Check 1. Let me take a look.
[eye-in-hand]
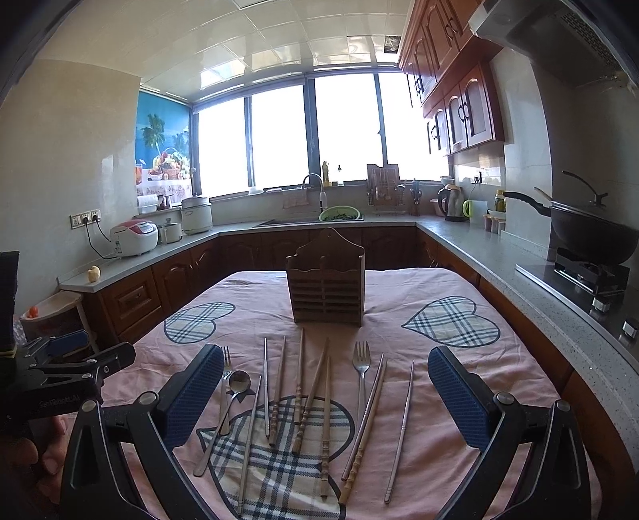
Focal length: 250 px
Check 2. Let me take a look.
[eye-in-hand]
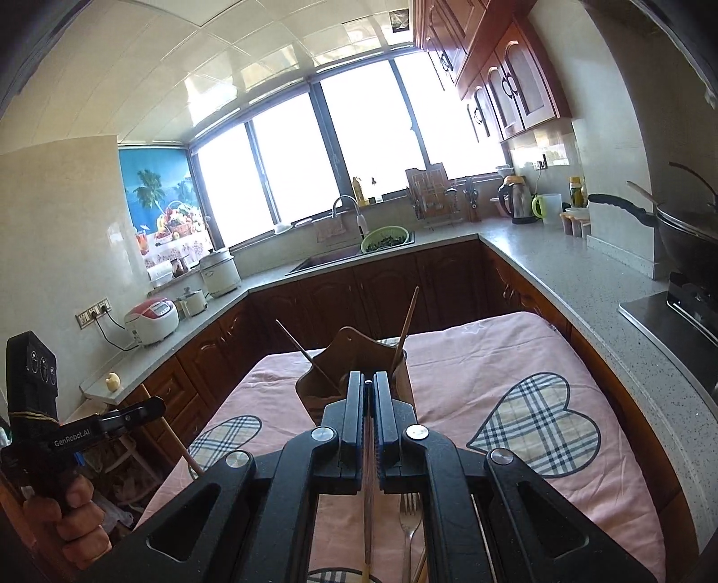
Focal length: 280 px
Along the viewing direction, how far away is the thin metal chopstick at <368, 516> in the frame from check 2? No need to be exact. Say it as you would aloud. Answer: Twenty-six centimetres.
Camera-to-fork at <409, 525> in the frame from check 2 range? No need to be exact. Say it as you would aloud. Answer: Twenty-three centimetres.
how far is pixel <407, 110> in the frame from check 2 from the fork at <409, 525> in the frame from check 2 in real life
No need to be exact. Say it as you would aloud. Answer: Two hundred eighteen centimetres.
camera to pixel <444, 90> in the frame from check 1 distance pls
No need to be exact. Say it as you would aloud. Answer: One hundred three centimetres.
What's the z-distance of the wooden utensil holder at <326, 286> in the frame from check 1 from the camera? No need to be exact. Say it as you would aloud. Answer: Forty-three centimetres.
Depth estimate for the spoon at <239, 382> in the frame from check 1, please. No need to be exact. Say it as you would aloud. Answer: Thirty-one centimetres.
